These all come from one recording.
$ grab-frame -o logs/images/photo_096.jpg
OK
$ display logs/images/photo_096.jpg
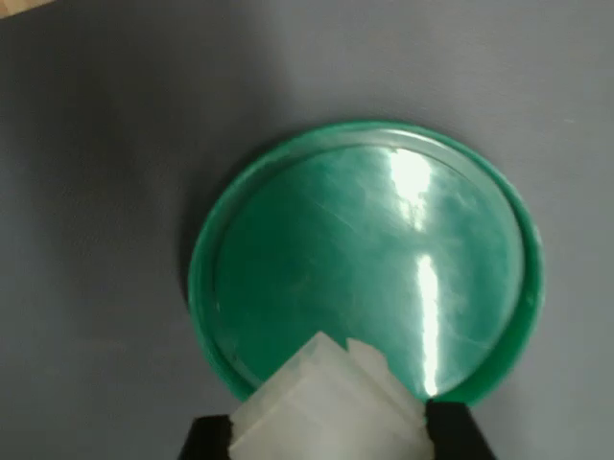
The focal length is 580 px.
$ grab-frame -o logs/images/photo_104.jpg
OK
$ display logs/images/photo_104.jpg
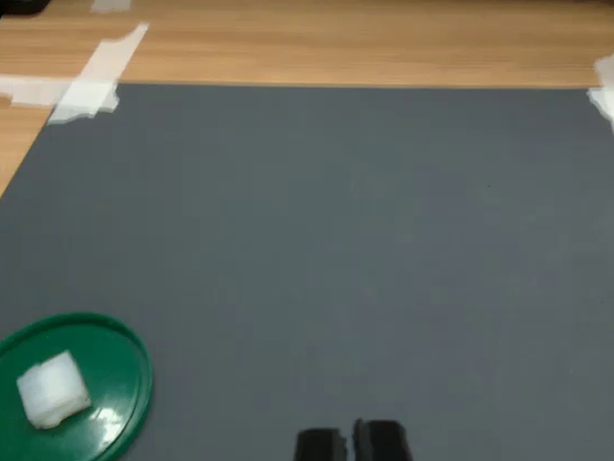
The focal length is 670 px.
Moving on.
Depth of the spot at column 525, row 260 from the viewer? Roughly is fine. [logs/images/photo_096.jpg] Estimated at 15 cm.
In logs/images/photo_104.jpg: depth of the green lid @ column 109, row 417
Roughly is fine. The depth is 30 cm.
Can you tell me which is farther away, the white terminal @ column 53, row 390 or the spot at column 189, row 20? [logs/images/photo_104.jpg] the spot at column 189, row 20
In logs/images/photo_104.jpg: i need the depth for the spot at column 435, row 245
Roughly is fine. 36 cm.
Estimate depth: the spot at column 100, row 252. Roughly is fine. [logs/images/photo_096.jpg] Roughly 15 cm.
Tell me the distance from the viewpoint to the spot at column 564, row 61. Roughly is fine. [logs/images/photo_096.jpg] It's roughly 14 cm from the lens.
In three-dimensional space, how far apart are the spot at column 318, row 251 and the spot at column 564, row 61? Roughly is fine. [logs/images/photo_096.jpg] Around 7 cm.
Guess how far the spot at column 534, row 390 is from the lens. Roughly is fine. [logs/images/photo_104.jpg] Roughly 30 cm.
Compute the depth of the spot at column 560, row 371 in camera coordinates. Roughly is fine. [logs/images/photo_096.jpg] 16 cm from the camera.
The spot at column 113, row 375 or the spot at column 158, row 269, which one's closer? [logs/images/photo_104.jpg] It's the spot at column 113, row 375.
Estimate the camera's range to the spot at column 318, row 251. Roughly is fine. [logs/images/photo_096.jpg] I'd estimate 15 cm.
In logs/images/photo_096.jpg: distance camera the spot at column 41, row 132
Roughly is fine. Maybe 14 cm.
